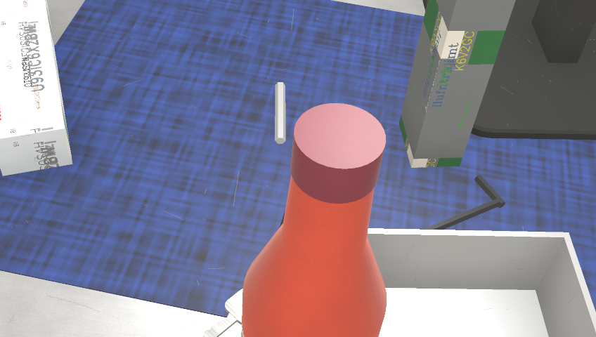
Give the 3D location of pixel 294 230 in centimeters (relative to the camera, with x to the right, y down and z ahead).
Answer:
(-0.1, 2.2, 26.7)

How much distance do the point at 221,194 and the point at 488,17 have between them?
8.33 inches

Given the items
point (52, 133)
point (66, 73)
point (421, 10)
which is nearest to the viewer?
point (52, 133)

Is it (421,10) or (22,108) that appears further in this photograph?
(421,10)

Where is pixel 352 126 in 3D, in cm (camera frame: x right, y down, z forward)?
(1.8, -1.4, 24.8)

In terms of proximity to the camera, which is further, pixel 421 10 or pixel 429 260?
pixel 421 10

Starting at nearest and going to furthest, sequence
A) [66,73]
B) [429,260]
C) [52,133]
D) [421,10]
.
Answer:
1. [429,260]
2. [52,133]
3. [66,73]
4. [421,10]

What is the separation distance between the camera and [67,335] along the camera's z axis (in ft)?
1.457

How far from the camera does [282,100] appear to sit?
0.583 meters

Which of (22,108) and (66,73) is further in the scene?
(66,73)

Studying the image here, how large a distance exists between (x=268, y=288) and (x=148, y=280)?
201 millimetres

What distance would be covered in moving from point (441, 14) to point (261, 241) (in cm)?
18.6

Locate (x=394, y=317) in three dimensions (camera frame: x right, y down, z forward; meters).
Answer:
(0.059, 0.092, 0.463)

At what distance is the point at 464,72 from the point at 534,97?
139 mm

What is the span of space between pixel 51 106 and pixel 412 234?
0.262 meters

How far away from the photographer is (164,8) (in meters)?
0.663

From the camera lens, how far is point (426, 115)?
1.685 feet

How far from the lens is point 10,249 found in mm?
481

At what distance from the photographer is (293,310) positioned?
28.5 centimetres

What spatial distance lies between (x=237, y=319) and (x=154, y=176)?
13.2cm

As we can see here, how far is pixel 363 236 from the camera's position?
0.889 feet

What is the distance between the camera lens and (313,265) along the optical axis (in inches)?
10.71

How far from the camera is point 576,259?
0.433m
